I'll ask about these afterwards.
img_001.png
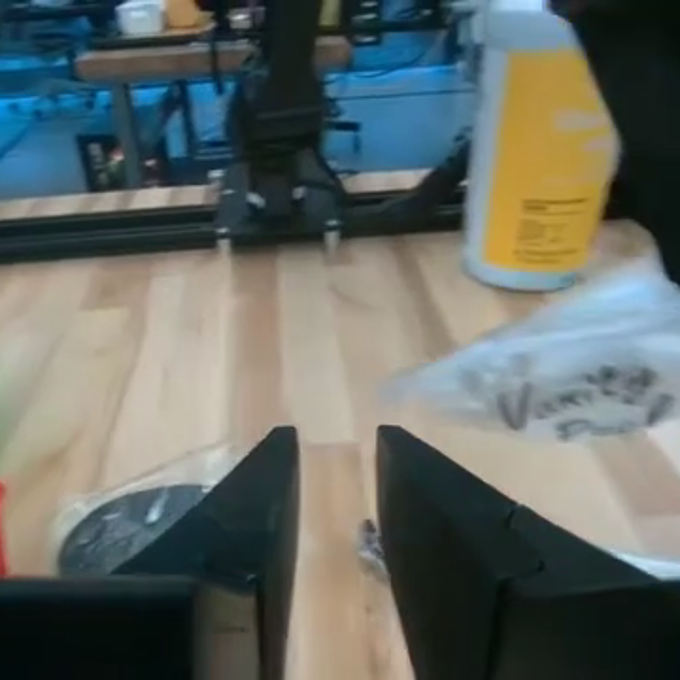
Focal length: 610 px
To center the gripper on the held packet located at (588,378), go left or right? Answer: right
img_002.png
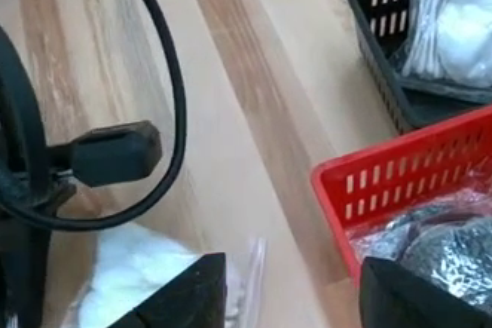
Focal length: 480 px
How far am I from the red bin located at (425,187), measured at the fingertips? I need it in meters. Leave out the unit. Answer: 0.174
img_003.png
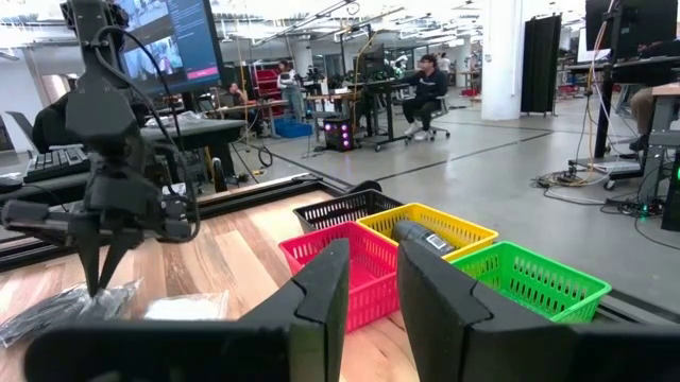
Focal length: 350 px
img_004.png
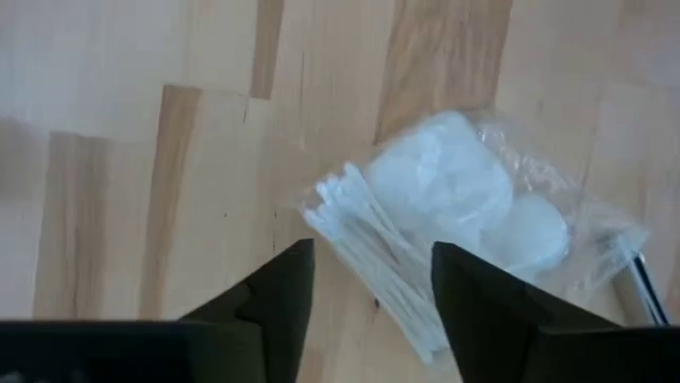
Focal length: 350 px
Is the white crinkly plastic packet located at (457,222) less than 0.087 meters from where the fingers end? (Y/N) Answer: Y
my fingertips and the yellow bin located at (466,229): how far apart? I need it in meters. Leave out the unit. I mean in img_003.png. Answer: 0.373
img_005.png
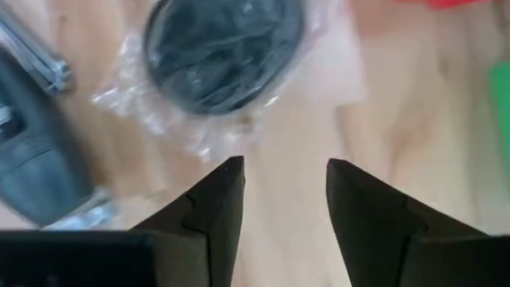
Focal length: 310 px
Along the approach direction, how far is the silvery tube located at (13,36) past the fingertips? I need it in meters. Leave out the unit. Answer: 0.093
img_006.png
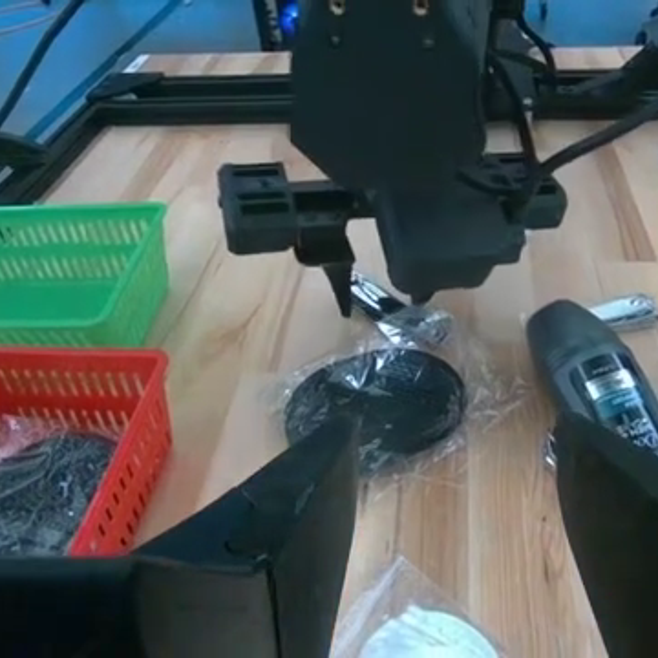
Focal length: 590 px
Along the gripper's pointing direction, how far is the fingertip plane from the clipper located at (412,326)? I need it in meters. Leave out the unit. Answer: 0.248
